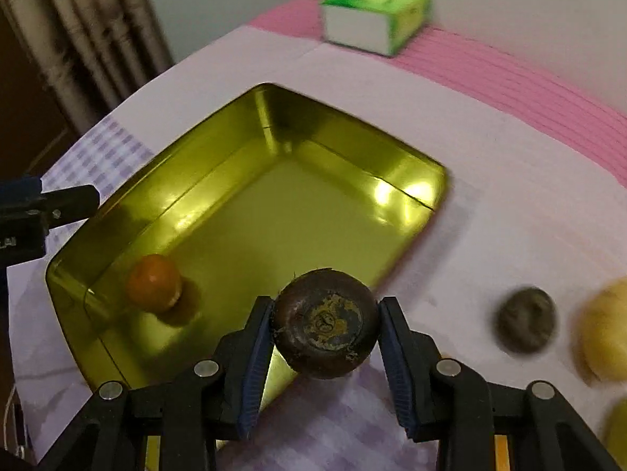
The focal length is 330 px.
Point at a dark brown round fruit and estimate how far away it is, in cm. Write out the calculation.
Pixel: (326, 323)
Opposite edges: (273, 310), (377, 336)
Span in pixels = √((377 - 273)² + (336 - 310)²) = 107 px
Real span ≈ 3.6 cm
Depth = focal length × real span / span in pixels = 330 × 3.6 / 107 = 11.1 cm
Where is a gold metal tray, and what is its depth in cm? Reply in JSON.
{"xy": [281, 186], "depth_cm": 25.2}
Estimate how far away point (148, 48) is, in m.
0.871
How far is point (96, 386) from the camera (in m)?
0.129
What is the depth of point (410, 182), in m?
0.223
